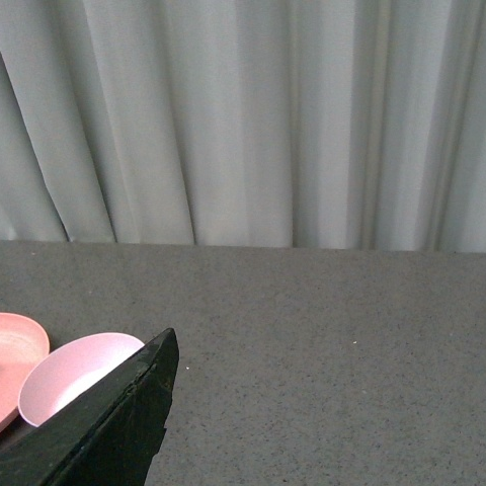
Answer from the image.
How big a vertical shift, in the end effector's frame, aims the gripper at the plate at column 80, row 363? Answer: 260 millimetres down.
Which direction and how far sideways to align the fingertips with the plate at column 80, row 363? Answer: 252 millimetres left.
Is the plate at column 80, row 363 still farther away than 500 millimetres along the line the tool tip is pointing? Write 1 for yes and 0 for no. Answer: 0
